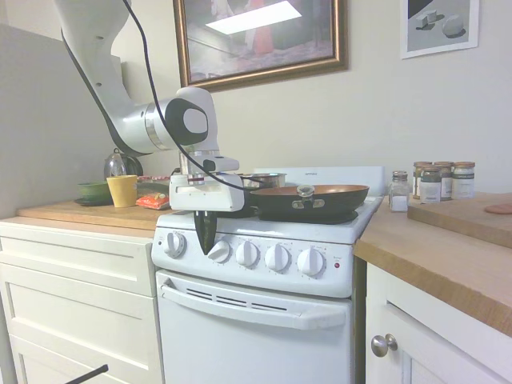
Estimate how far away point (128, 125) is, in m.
0.578
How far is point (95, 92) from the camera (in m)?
0.552
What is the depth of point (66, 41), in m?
0.496
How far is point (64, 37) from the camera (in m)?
0.496
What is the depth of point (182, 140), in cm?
56.5
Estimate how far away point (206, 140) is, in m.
0.639
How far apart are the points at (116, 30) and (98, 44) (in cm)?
3.8
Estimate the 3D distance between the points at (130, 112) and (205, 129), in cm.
13.8
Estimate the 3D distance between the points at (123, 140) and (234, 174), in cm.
21.9
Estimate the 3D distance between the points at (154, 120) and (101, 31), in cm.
15.0
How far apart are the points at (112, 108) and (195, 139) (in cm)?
15.9
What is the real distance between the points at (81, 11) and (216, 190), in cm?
35.7
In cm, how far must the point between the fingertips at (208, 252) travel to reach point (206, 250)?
1.3
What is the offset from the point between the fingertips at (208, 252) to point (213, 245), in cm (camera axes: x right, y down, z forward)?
1.1, -1.6, -0.4
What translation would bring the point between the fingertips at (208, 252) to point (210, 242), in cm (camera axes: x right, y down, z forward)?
0.5, -2.5, -1.4
